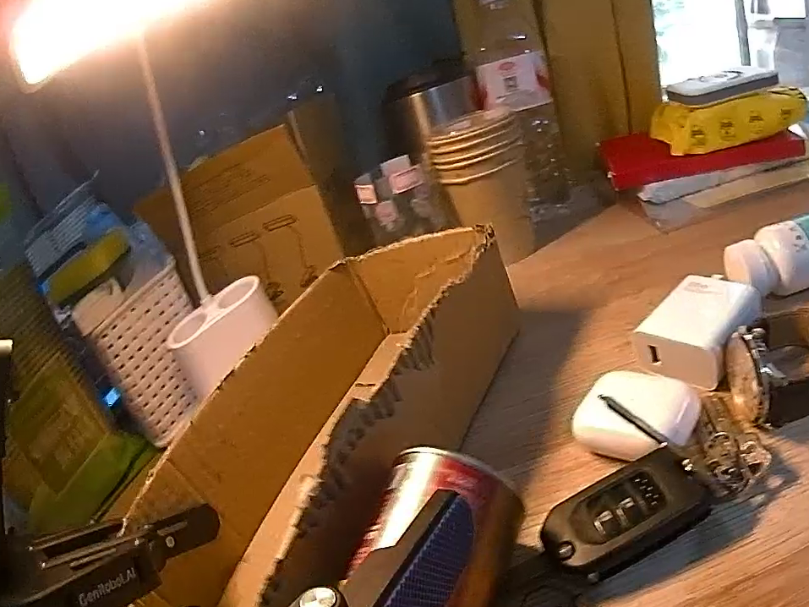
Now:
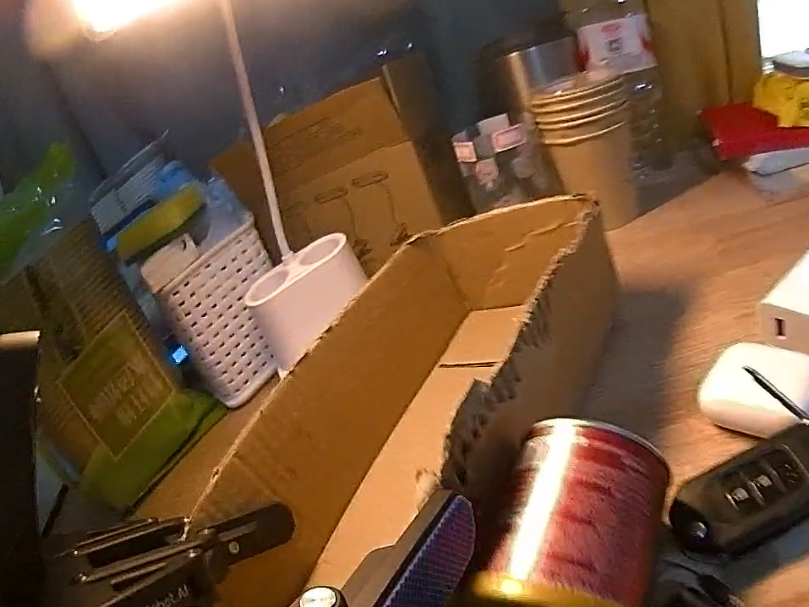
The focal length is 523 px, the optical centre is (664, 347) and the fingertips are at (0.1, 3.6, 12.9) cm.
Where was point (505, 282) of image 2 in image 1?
[415, 307]
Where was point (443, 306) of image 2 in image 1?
[363, 330]
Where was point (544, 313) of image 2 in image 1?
[427, 339]
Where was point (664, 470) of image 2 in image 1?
[514, 498]
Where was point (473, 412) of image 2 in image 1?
[351, 426]
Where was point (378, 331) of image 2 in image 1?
[297, 354]
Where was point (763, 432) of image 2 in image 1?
[630, 456]
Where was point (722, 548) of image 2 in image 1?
[588, 569]
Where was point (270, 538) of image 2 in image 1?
[200, 535]
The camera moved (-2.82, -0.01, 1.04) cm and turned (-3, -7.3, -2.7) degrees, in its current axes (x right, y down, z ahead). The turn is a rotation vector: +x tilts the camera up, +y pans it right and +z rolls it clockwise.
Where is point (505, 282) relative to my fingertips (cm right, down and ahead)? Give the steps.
Same point in image 1: (415, 307)
Lens distortion: too large to triangulate
Depth by eye: about 31.1 cm
Right of the camera: about -9.8 cm
Down from the camera: about -4.0 cm
From the fingertips = (right, down, depth) - fingertips = (-9.8, -4.0, 31.1) - (0.1, 3.6, 12.9) = (-9.9, -7.6, 18.2) cm
Would the fingertips close on that exact spot? no
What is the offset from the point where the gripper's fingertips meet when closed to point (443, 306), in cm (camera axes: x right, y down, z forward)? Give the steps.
Same point in image 1: (363, 330)
Lens distortion: too large to triangulate
Depth by eye: about 30.6 cm
Right of the camera: about -13.9 cm
Down from the camera: about -2.5 cm
From the fingertips = (right, down, depth) - fingertips = (-13.9, -2.5, 30.6) - (0.1, 3.6, 12.9) = (-14.0, -6.1, 17.7) cm
Would the fingertips close on that exact spot? no
